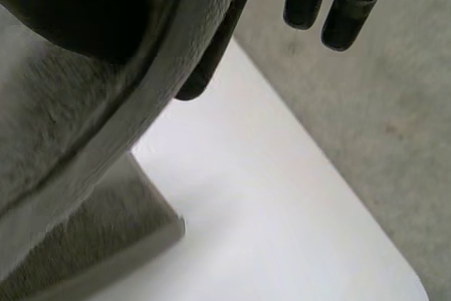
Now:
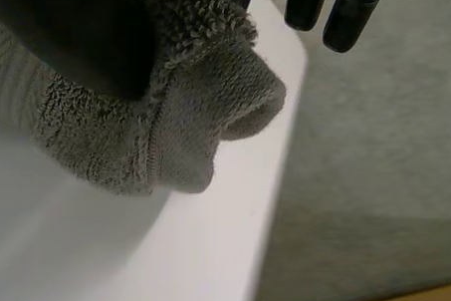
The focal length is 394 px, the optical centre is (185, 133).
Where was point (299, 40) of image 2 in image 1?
[421, 282]
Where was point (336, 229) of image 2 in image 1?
out of view
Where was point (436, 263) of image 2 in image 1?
out of view
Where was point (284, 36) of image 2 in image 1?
[405, 282]
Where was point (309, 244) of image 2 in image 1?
out of view
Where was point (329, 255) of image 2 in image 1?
out of view
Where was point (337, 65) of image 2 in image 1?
out of view
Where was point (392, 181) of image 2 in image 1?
out of view
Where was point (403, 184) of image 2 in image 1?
out of view
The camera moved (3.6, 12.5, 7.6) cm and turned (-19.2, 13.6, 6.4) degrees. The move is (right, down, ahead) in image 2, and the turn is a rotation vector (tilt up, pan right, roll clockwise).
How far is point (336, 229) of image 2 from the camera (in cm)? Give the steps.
Match in image 1: out of view, so can't triangulate
Estimated depth ≈ 82.0 cm
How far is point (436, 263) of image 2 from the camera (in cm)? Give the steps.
Match in image 1: out of view, so can't triangulate
Estimated depth ≈ 76.5 cm
